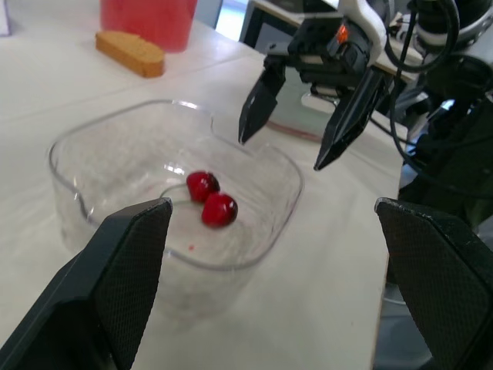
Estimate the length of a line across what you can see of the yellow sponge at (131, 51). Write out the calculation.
Real size ~ 11.7 cm
Edge pixels: (96, 33), (164, 69)
Size in pixels = sqrt((164 - 96)**2 + (69 - 33)**2) = 77 px
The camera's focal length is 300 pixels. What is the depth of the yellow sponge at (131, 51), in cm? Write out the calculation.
Depth = focal length * real size / size in pixels = 300 * 11.7 / 77 = 45.6 cm
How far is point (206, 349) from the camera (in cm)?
19.2
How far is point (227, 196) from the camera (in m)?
0.271
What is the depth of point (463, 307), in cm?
6.3
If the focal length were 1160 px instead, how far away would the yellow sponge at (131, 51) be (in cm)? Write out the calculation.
Depth = focal length * real size / size in pixels = 1160 * 11.7 / 77 = 176.3 cm
